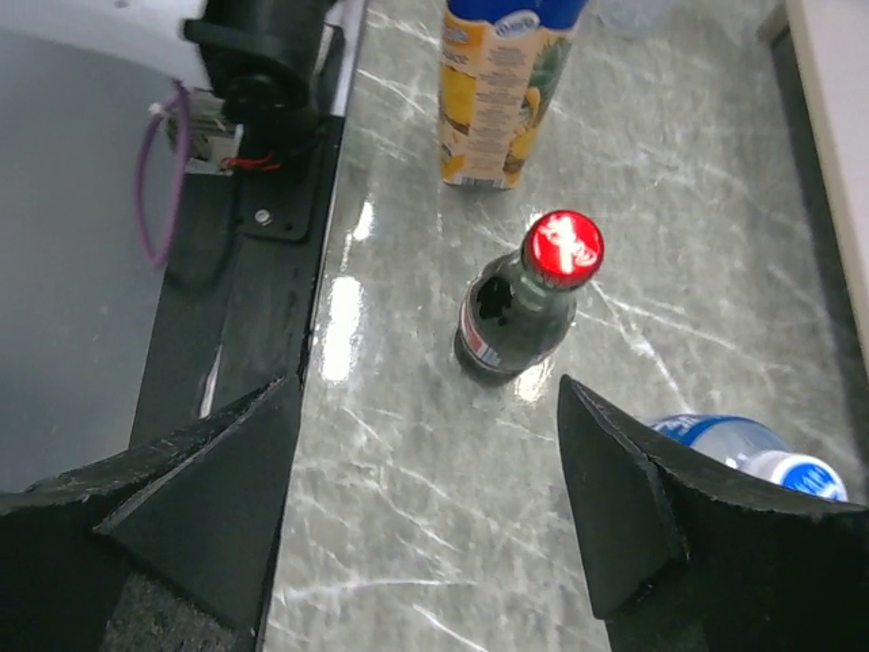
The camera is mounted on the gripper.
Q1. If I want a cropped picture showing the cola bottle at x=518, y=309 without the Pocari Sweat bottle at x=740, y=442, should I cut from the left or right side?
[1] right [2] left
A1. 1

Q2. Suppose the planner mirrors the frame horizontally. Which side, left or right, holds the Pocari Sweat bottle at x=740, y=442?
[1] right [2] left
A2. 2

